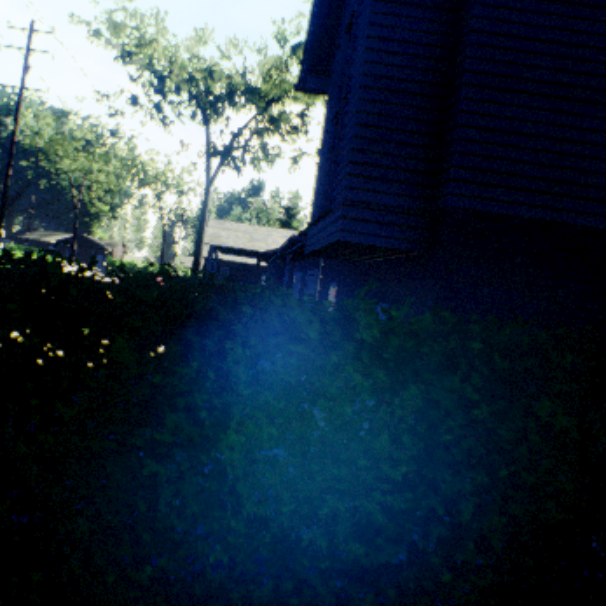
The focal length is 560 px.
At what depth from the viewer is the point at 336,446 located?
329cm

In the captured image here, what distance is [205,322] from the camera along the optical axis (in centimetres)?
330

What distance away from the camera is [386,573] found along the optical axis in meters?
3.40

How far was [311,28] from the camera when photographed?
1064 centimetres

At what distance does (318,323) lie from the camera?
3.28m

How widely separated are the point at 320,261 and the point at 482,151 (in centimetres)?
1011

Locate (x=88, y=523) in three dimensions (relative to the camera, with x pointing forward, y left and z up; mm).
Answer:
(3059, 1189, -1203)

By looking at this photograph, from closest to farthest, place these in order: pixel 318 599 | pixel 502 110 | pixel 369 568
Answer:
pixel 318 599 < pixel 369 568 < pixel 502 110

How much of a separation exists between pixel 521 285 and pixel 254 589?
5119 millimetres

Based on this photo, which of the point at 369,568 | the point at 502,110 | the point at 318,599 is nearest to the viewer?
the point at 318,599

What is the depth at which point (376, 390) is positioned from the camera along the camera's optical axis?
11.5ft

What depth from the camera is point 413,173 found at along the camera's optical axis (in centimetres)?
733

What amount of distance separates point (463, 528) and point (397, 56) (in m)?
5.96

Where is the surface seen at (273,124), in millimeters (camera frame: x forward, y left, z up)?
(27813, 1563, 9100)

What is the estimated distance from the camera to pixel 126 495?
126 inches

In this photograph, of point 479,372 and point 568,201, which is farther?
point 568,201

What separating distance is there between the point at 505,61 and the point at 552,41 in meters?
0.63

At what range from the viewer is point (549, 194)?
6.97 m

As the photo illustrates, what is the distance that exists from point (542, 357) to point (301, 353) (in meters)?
1.65

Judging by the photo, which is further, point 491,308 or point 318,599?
point 491,308

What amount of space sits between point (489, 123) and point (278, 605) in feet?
18.8

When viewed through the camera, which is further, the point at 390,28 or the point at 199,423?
the point at 390,28

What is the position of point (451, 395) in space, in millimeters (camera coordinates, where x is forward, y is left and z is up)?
(3393, -837, -521)
